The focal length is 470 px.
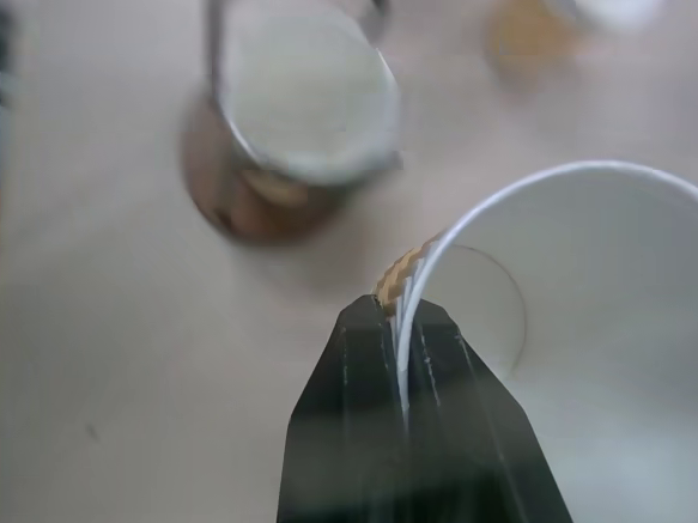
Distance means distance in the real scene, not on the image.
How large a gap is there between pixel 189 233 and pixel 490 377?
0.232m

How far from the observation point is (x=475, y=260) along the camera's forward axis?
14.1 centimetres

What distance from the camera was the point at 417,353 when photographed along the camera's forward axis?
0.069m

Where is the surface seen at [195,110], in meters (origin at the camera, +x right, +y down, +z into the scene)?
(-0.088, -0.087, 0.269)

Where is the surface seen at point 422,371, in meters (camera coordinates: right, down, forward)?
(0.010, 0.016, 0.066)

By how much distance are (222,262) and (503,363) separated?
17.8 cm

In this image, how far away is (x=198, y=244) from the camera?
26.8 cm

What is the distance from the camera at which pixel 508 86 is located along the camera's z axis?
0.340 meters

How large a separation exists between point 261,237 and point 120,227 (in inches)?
3.05

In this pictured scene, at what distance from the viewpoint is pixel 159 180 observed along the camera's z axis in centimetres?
26.4

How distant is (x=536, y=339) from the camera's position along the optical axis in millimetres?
144

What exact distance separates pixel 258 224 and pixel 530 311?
0.174 metres

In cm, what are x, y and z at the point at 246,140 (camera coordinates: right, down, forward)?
(-4.2, -4.9, 19.1)

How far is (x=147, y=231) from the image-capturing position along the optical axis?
0.261 metres

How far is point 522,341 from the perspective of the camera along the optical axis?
0.145 meters

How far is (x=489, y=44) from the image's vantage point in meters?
0.329

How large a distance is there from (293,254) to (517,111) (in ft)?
0.641

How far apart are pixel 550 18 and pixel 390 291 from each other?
25.2cm
